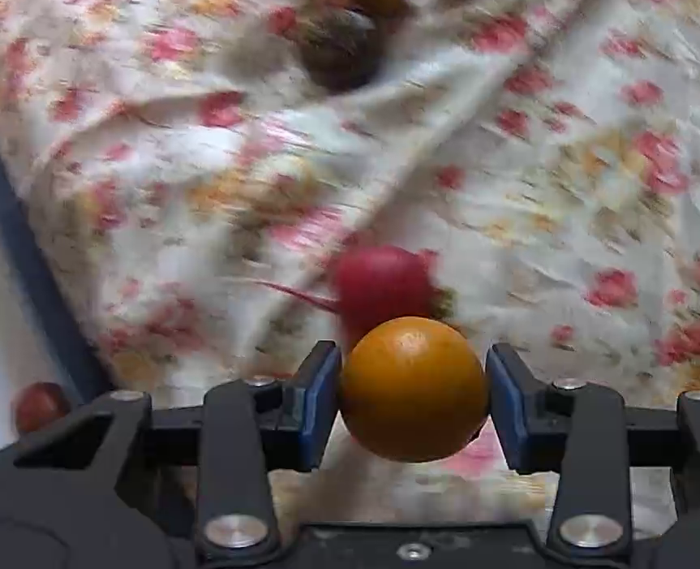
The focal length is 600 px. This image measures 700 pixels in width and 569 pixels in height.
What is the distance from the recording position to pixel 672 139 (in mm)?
190

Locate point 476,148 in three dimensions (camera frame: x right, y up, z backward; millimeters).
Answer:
(47, 50, -217)

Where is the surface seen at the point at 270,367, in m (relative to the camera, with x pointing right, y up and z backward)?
(-0.028, -0.029, -0.209)

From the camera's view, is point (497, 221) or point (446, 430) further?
point (497, 221)

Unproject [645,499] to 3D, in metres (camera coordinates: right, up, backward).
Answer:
(0.088, -0.069, -0.162)

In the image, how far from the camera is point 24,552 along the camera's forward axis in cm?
5.3

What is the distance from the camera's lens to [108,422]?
0.280ft

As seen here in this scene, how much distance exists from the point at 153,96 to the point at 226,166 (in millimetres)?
64

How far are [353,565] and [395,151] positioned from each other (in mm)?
191

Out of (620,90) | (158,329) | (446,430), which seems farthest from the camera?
(158,329)

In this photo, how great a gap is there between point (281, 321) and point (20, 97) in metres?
0.25

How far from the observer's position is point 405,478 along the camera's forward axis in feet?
0.60

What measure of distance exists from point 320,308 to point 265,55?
13.4 centimetres

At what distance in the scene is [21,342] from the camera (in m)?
0.29

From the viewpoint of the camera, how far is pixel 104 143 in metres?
0.28

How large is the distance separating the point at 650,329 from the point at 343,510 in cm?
11.4

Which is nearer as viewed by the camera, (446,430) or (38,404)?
(446,430)

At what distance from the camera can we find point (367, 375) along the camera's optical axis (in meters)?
0.12

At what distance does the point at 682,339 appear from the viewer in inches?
6.70

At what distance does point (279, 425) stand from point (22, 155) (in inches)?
12.31

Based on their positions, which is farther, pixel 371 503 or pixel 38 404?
pixel 38 404

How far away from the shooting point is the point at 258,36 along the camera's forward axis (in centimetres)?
27.0

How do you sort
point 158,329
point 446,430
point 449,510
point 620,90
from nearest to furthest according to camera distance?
point 446,430
point 449,510
point 620,90
point 158,329
